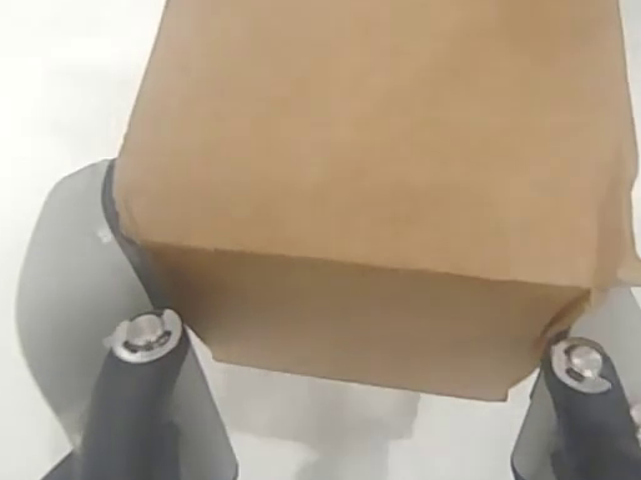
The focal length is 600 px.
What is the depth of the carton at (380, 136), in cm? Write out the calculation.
Actual size ≈ 7.5 cm
Edge pixels: (132, 109), (636, 165)
Size in the image = √((636 − 132)² + (165 − 109)²) = 507 px
Distance from the camera = focal length × actual size ÷ size in the image = 600 × 7.5 ÷ 507 = 8.9 cm
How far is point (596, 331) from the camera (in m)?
0.10
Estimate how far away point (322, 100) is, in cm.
8.9
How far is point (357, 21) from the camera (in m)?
0.09
